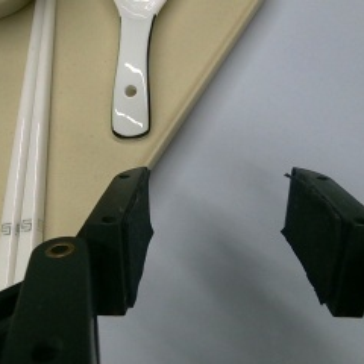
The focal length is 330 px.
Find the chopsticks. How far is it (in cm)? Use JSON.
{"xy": [32, 112], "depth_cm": 19.5}
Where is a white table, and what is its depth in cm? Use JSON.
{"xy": [363, 91], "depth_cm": 19.4}
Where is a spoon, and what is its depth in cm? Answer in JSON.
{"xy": [131, 76], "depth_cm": 19.4}
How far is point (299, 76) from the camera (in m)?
0.199
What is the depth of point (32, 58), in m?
0.206
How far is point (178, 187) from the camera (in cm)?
18.0
